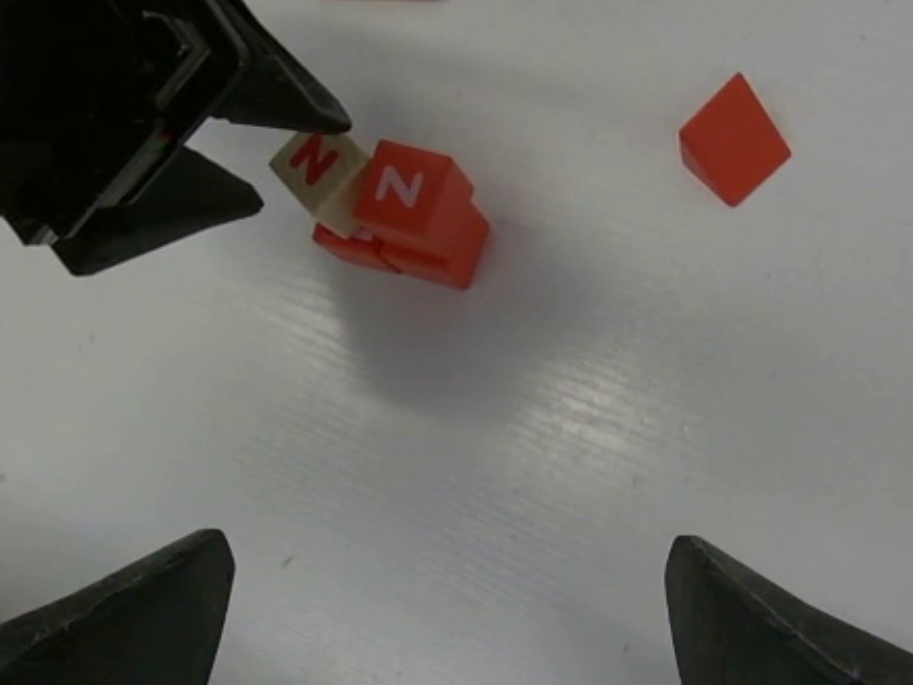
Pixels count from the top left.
<question>Do you need to move left to be aligned with the red block at column 361, row 251?</question>
<answer>Yes.</answer>
<question>What depth does the camera see the red lettered cube at column 412, row 201 at in metres? Digits only.</question>
<answer>0.283</answer>
<question>Need the left-right offset of the red lettered cube at column 412, row 201 wrt the fingertips. Report lengths in metres. Digits only. Positive means right.</question>
<answer>-0.017</answer>
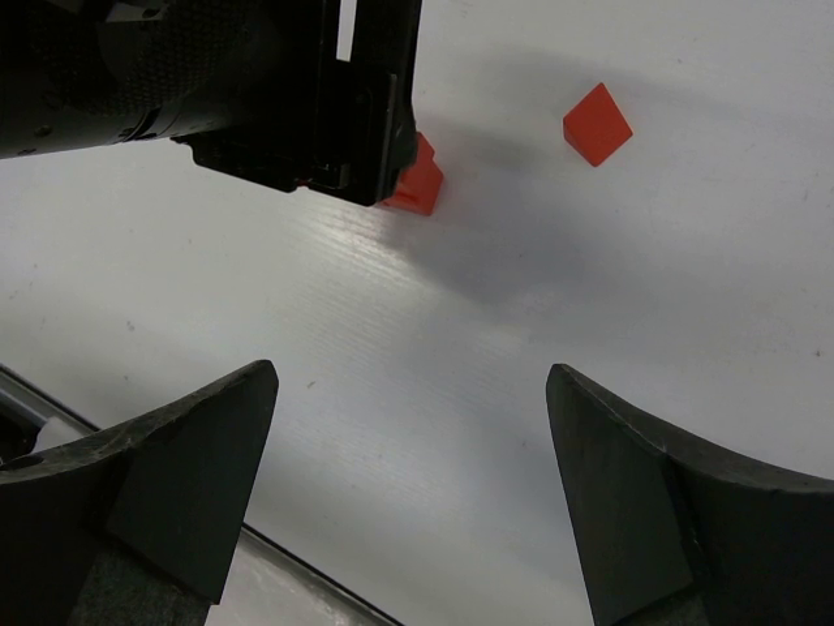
<question>Do you need to move left to be aligned with the red roof-shaped block at column 597, row 129?</question>
<answer>No.</answer>
<question>What depth does the camera see the red roof-shaped block at column 597, row 129 at in metres? Digits only.</question>
<answer>0.295</answer>
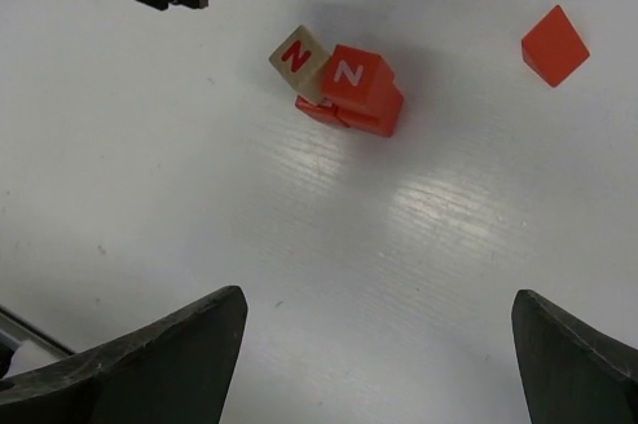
<question>Do you need to move left to be aligned with the tan block at column 299, row 58?</question>
<answer>Yes.</answer>
<question>What depth does the camera see the tan block at column 299, row 58 at in metres? Digits only.</question>
<answer>0.294</answer>
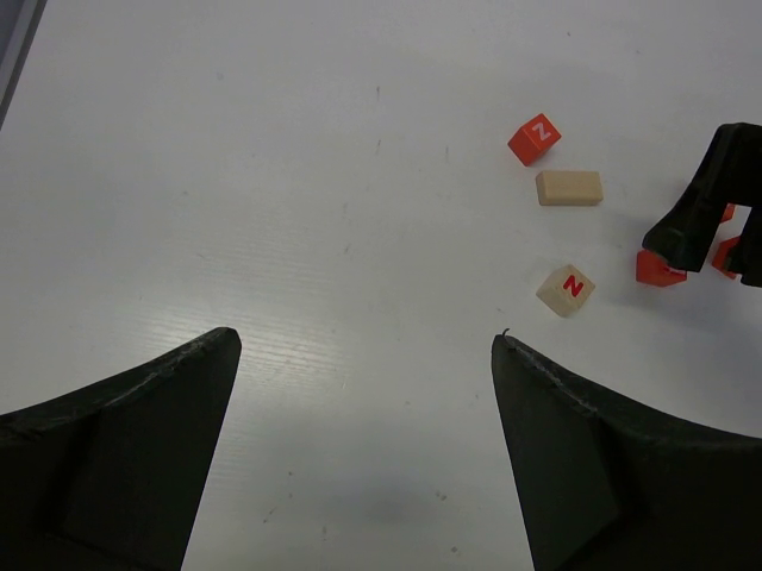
<question>Do you need to move left to be aligned with the pale tan block at column 560, row 187?</question>
<answer>No.</answer>
<question>What depth does the camera see the pale tan block at column 560, row 187 at in metres? Digits only.</question>
<answer>0.428</answer>
